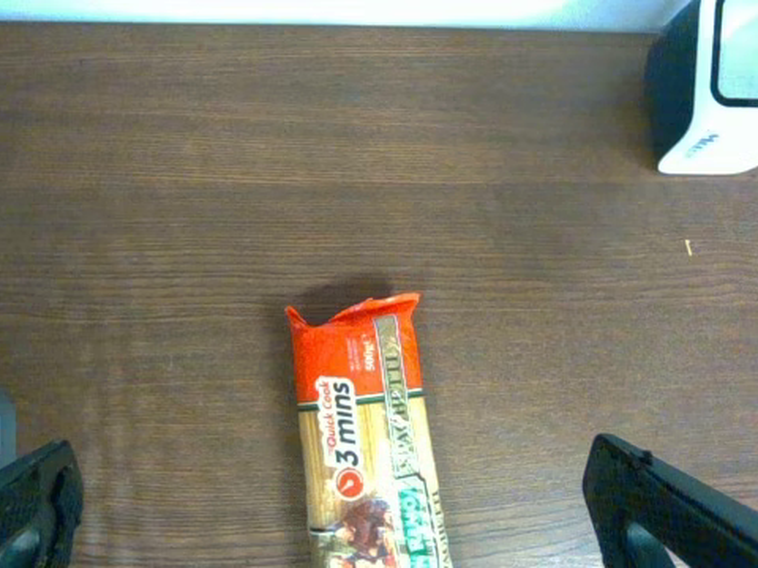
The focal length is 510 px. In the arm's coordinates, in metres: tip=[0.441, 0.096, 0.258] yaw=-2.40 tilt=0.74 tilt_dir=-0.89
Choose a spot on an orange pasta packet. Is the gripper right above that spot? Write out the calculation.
Orange pasta packet: at (359, 434)
Going straight down, the gripper lands at: (312, 441)
Offset right in the image ≈ 0.029 m
Offset up in the image ≈ 0.005 m
Image right, in the arm's axes = (cos(yaw), sin(yaw)) = (cos(-2.40), sin(-2.40)) = (-0.737, -0.675)
Image up, in the arm's axes = (-sin(yaw), cos(yaw)) = (0.675, -0.737)
Move = offset right * image right + offset up * image up = 0.029 * (-0.737, -0.675) + 0.005 * (0.675, -0.737) = (-0.018, -0.023) m
Goal = tip + move = (0.441, 0.096) + (-0.018, -0.023) = (0.423, 0.073) m
Distance to move = sqrt((-0.018)^2 + (-0.023)^2) = 0.029 m
Lined up (within 0.02 m)? 0.029 >= 0.02, so no
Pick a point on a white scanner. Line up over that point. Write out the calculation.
White scanner: at (727, 71)
Going straight down, the gripper lands at: (312, 441)
Offset right in the image ≈ 0.296 m
Offset up in the image ≈ 0.261 m
Image right, in the arm's axes = (cos(yaw), sin(yaw)) = (cos(-2.40), sin(-2.40)) = (-0.737, -0.675)
Image up, in the arm's axes = (-sin(yaw), cos(yaw)) = (0.675, -0.737)
Move = offset right * image right + offset up * image up = 0.296 * (-0.737, -0.675) + 0.261 * (0.675, -0.737) = (-0.042, -0.392) m
Goal = tip + move = (0.441, 0.096) + (-0.042, -0.392) = (0.399, -0.296) m
Distance to move = sqrt((-0.042)^2 + (-0.392)^2) = 0.394 m
Lined up to begin with (within 0.02 m)? 0.394 >= 0.02, so no
